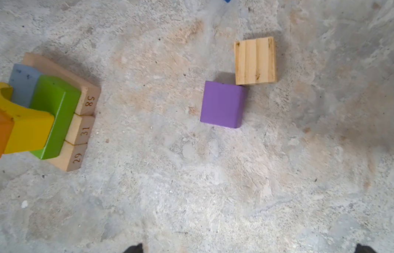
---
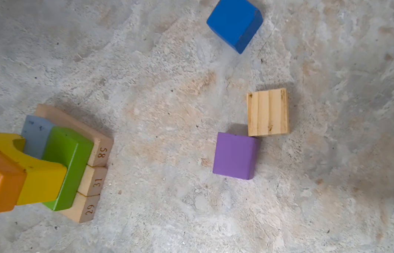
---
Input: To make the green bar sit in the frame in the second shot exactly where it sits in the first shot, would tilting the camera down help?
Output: Yes.
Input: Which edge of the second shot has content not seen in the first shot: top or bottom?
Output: Top.
